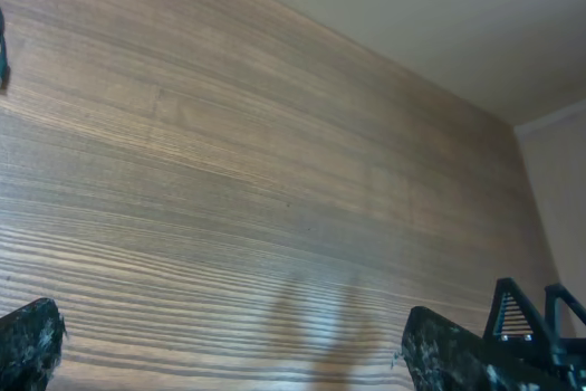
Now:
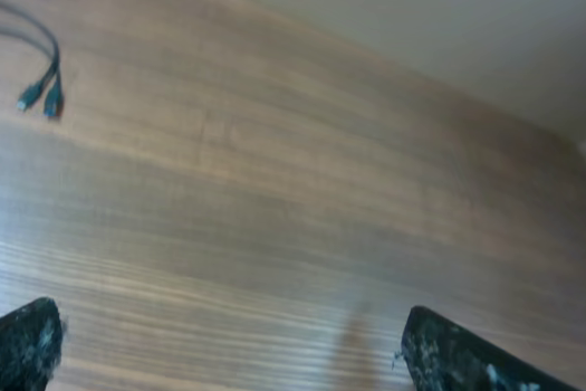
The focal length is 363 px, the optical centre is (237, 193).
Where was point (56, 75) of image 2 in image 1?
[1, 44]
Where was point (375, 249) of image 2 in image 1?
[315, 225]
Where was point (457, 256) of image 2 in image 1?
[390, 231]
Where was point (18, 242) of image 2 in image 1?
out of view
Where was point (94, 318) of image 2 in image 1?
[43, 291]
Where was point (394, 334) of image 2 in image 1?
[323, 302]
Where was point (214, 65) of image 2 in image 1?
[170, 37]
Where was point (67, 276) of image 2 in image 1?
[16, 251]
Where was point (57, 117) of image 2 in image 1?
[3, 90]
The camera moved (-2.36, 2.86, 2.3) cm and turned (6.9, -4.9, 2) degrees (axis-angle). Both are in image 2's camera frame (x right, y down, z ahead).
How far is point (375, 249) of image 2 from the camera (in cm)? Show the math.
In image 1: (315, 225)
Lens distortion: small
Corrected for the turn = (315, 225) rotated by (-6.9, 4.9, -2) degrees = (352, 268)
Disparity in x = 352 − 375 = -23 px
Pixels from centre = 352 − 237 = 115 px
Depth = (focal length × move right − pixels from centre × move ahead) / disparity = (363 × (-2.36) − 115 × 2.3) / (-23) = (-856.68 − 264.5) / (-23) = -1121.18 / (-23) = 48.7 cm
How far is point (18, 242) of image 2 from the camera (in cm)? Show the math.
In image 1: out of view, so can't triangulate
Estimated depth ≈ 32.4 cm
